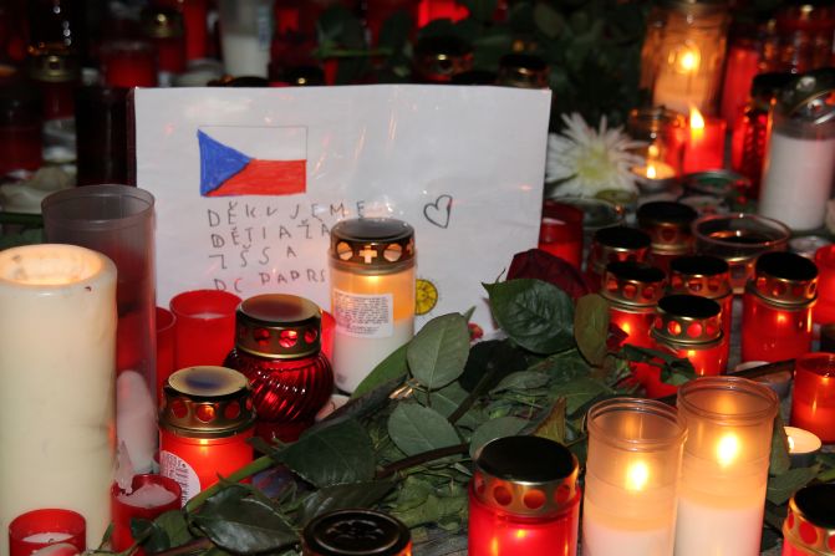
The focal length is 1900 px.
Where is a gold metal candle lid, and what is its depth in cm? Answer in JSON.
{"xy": [525, 475], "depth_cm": 112.5}
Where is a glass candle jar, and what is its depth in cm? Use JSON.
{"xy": [370, 294], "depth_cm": 140.0}
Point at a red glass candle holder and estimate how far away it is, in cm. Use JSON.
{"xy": [281, 362], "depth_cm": 128.8}
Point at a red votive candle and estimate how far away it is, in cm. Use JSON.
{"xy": [204, 427], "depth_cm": 121.7}
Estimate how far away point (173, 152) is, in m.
1.454
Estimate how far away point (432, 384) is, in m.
1.315
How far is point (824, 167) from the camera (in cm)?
180.1
